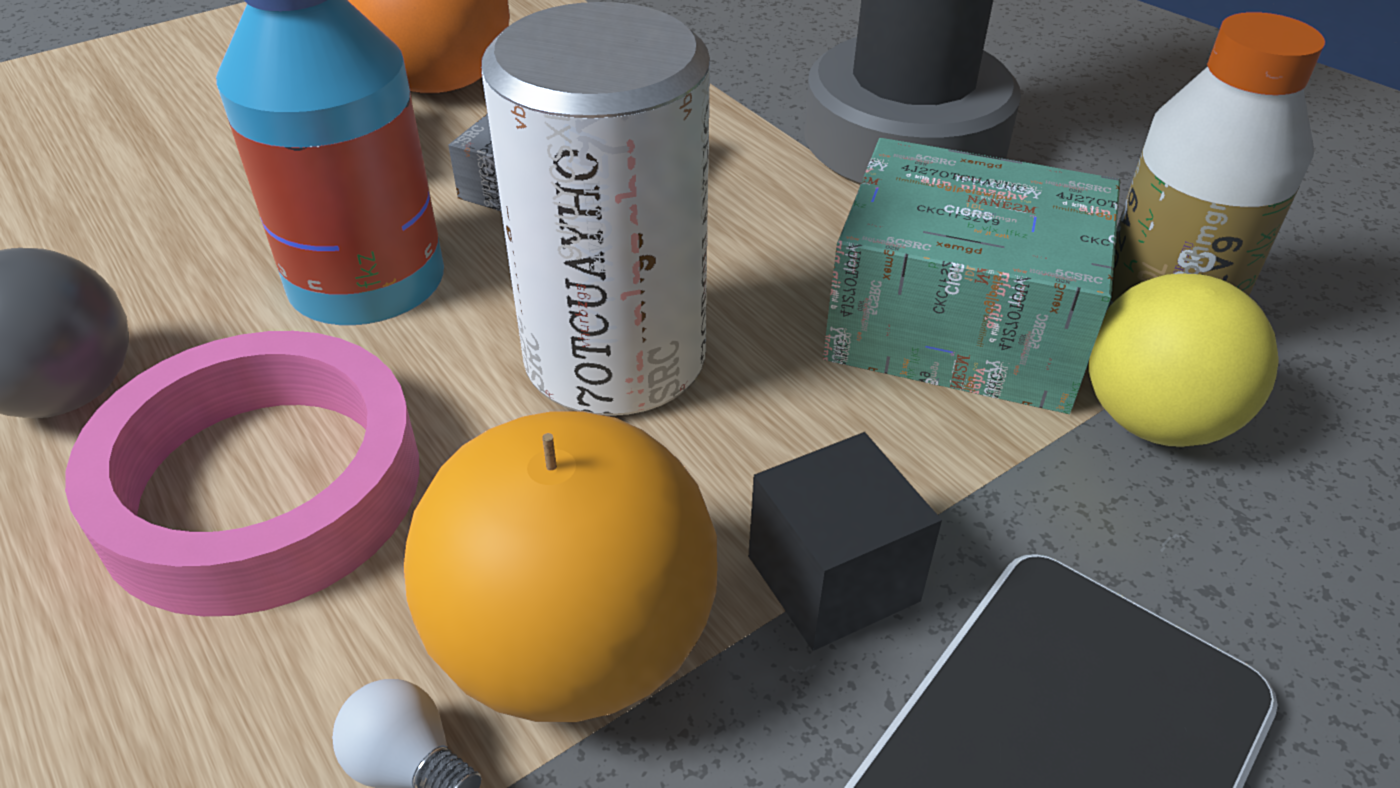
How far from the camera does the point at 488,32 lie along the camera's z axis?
1.653 ft

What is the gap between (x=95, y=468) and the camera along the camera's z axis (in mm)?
319

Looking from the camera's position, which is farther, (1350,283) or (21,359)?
(1350,283)

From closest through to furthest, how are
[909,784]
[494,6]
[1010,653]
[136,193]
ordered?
[909,784]
[1010,653]
[136,193]
[494,6]

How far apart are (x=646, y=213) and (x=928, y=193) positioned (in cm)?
11.7

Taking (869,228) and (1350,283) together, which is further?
(1350,283)

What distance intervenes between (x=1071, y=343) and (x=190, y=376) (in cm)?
29.0

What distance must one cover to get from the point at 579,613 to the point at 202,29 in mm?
490

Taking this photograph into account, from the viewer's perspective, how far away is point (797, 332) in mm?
404

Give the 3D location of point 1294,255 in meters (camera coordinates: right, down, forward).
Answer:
(0.246, -0.057, 0.442)

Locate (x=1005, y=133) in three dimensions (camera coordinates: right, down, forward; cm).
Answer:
(13.4, -11.4, 46.7)

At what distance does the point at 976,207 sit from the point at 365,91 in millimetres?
210

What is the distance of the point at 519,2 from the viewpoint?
612 mm

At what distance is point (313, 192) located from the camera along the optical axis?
1.193 ft

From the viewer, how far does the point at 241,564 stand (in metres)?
0.296

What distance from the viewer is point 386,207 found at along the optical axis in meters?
0.379

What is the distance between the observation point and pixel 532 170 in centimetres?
30.4

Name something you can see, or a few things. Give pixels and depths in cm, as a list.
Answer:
- block [841,538]: 28.5 cm
- ball [1184,360]: 32.6 cm
